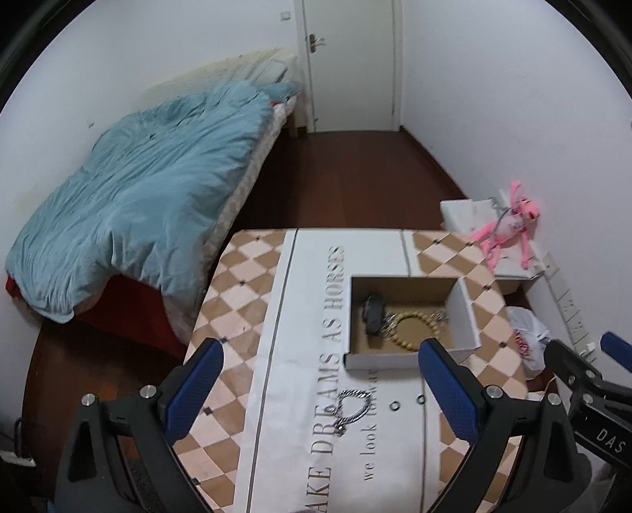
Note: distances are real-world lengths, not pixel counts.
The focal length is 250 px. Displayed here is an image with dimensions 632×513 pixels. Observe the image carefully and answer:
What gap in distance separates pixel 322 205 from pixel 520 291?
1.110 m

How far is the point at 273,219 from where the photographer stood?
1.315m

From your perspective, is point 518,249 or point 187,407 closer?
point 187,407

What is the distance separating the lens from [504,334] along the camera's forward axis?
0.319m

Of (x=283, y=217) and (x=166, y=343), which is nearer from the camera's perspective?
(x=166, y=343)

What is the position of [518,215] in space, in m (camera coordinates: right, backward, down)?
(0.766, -0.691, -0.170)

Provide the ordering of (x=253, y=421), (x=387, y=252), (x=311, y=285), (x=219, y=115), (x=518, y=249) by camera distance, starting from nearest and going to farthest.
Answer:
(x=253, y=421)
(x=311, y=285)
(x=387, y=252)
(x=518, y=249)
(x=219, y=115)

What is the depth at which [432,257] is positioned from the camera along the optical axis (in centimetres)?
45.3

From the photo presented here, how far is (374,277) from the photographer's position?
0.348 m

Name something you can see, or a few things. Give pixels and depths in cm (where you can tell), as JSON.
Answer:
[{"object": "bead bracelet", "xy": [417, 329]}, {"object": "tablecloth", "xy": [245, 301], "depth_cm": 41.6}, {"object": "silver chain bracelet", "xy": [351, 409]}]

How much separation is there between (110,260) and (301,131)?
229.1 centimetres

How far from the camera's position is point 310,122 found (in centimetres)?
218.2

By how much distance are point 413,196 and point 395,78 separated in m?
1.378

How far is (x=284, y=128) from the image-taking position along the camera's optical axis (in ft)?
7.261

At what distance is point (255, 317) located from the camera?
15.51 inches

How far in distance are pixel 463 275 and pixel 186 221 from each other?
1.824ft

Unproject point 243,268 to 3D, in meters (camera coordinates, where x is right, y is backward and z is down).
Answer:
(-0.144, -0.471, 0.023)

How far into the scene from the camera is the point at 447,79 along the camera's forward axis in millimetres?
1088
